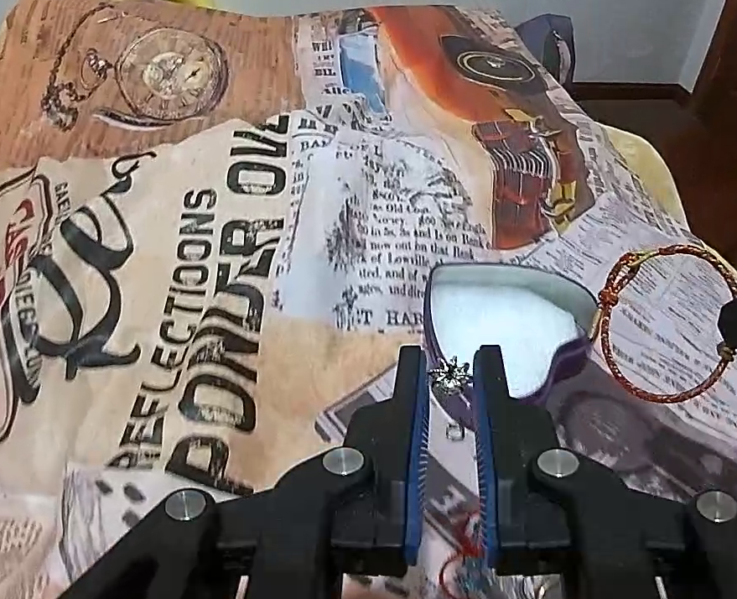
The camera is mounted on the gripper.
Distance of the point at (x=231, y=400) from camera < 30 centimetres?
Yes.

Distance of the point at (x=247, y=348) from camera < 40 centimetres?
Yes.

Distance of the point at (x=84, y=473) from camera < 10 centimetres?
No.

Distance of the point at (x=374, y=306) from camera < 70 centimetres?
Yes.

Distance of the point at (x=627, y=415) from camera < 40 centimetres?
Yes.

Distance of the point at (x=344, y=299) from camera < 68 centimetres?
Yes.

